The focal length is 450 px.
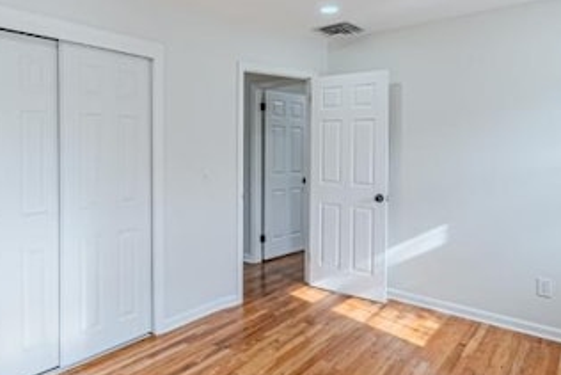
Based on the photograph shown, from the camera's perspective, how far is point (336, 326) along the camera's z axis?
344 cm

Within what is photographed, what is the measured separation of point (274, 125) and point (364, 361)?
298 centimetres

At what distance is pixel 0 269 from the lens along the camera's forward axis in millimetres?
2456

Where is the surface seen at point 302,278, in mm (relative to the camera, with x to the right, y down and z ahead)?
(232, 883, 4617)

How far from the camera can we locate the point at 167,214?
3.26 metres

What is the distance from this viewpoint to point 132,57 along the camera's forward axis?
2.94 metres

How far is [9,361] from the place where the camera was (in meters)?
2.55

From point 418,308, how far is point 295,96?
2.77m

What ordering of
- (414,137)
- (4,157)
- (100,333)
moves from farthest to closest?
(414,137), (100,333), (4,157)

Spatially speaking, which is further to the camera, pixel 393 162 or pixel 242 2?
pixel 393 162

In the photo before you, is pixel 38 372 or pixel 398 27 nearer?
pixel 38 372

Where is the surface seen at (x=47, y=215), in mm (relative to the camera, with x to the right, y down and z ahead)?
(-1334, 148, 2621)

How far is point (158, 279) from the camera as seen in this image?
3.23 metres

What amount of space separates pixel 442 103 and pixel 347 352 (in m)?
2.02

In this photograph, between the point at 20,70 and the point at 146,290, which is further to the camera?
the point at 146,290

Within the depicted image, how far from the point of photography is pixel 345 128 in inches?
157

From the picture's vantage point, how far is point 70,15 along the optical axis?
2.56 m

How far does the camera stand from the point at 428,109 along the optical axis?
3.64 meters

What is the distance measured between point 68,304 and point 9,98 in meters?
1.24

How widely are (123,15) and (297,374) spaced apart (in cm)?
246

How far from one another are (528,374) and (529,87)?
73.9 inches

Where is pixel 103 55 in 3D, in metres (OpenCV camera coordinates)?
(-1.11, -0.84, 2.78)

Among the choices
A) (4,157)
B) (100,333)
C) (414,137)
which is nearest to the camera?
(4,157)
